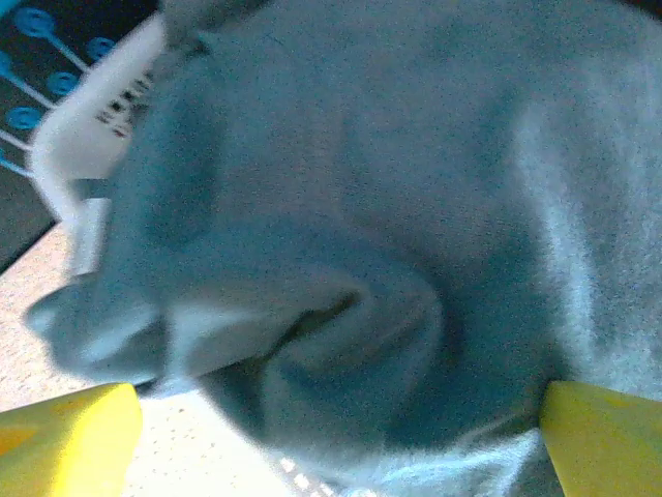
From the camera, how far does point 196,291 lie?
106mm

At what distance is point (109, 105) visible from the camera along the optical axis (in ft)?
0.841

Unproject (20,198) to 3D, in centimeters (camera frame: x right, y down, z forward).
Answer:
(-24.9, -4.3, 32.0)

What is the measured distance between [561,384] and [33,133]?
1.169 feet

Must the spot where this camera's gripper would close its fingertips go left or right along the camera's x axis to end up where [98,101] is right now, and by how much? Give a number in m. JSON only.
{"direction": "left", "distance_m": 0.149}

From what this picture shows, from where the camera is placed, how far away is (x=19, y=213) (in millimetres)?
328

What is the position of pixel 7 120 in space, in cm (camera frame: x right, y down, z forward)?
(-22.3, -9.0, 27.5)

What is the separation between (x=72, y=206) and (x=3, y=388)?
0.665 ft

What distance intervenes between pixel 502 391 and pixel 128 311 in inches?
3.85

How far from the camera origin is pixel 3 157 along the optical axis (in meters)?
0.291

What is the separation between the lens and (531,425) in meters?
0.092

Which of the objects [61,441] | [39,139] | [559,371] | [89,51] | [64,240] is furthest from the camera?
[64,240]

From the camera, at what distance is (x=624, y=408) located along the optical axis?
74 millimetres

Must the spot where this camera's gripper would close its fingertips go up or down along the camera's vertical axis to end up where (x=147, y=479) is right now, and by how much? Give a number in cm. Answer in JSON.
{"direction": "down", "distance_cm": 12.9}

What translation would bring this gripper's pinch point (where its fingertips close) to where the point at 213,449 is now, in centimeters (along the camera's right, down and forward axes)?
(-8.6, 10.6, 19.3)

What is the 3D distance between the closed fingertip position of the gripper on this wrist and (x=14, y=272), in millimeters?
384

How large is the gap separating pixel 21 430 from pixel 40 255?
0.349 metres

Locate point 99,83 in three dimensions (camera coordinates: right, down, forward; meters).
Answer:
(-0.146, -0.106, 0.252)

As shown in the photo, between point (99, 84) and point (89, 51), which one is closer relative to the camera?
point (99, 84)

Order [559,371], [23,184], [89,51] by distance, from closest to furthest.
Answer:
[559,371] → [89,51] → [23,184]

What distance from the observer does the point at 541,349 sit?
92mm

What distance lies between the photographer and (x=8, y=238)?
0.338m

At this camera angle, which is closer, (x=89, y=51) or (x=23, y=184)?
(x=89, y=51)

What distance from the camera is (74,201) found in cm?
23.8

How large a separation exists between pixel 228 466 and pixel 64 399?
233mm

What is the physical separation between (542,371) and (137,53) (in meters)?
0.284

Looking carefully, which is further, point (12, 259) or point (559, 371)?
point (12, 259)
